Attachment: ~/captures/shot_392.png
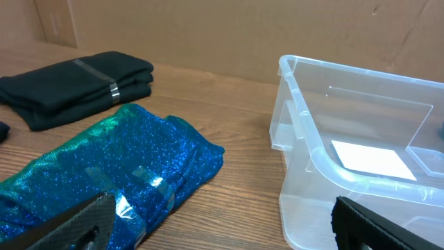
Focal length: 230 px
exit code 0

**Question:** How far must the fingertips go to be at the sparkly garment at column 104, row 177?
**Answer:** 17.0 centimeters.

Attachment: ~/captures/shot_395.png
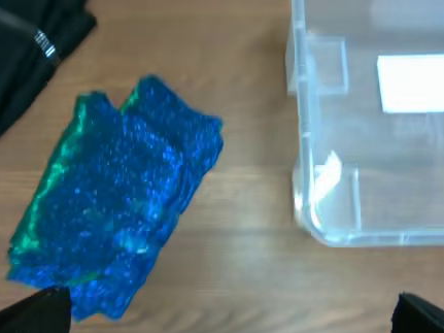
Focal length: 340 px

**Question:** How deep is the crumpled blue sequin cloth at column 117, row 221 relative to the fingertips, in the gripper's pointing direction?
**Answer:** 21.1 centimeters.

